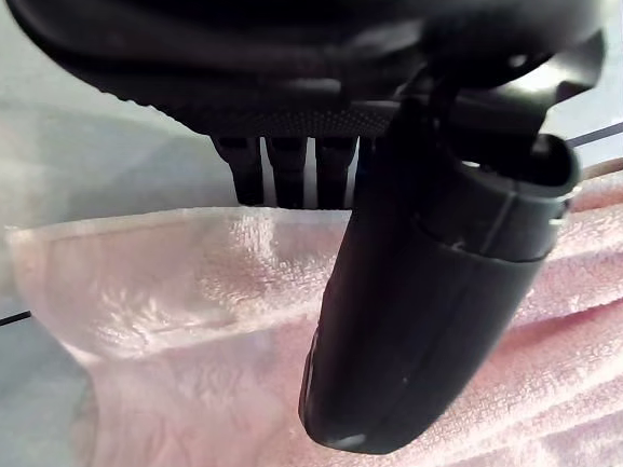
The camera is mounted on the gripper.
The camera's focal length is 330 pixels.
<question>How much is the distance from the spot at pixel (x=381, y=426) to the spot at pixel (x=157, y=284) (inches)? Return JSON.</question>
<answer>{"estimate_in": 4.8}</answer>
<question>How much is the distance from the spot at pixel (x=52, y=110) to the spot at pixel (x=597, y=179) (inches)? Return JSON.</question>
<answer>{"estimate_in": 11.1}</answer>
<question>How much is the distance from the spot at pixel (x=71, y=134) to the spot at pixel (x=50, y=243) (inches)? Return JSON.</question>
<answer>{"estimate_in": 3.5}</answer>
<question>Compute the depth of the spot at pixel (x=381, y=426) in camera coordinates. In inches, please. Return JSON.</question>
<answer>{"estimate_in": 2.8}</answer>
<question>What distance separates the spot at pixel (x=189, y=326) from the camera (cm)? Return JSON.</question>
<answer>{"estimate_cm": 16.7}</answer>
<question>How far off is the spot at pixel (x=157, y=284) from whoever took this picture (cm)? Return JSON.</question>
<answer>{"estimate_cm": 15.6}</answer>
